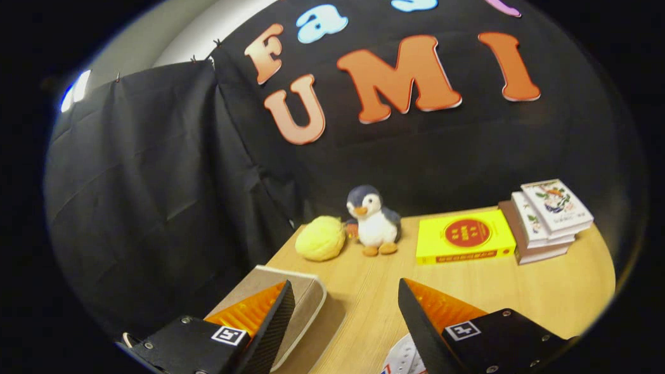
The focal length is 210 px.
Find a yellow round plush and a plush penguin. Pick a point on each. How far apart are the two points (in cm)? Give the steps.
Yellow round plush: at (321, 238), depth ~ 63.1 cm
Plush penguin: at (377, 219), depth ~ 59.8 cm
Difference in the image plane ~ 18.3 cm
Depth difference = 63.1 - 59.8 = 3.3 cm
Straight-line distance = sqrt(difference in the image plane**2 + depth difference**2) = sqrt(18.3**2 + 3.3**2) = 18.6 cm
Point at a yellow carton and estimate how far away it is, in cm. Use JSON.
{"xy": [461, 236], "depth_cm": 48.7}
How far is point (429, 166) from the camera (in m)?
0.708
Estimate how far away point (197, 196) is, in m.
0.865
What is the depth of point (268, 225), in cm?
112.6
